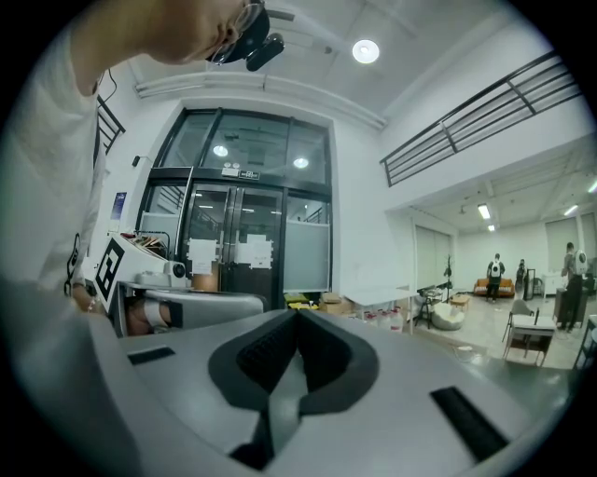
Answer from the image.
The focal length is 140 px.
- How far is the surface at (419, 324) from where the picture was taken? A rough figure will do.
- Around 2.5 m.
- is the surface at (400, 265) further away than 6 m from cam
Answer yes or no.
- No.
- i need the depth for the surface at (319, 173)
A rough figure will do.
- Roughly 2.8 m from the viewpoint.
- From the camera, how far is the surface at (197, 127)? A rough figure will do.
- Looks like 2.1 m.
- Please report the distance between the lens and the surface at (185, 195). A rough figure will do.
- Close to 1.9 m.
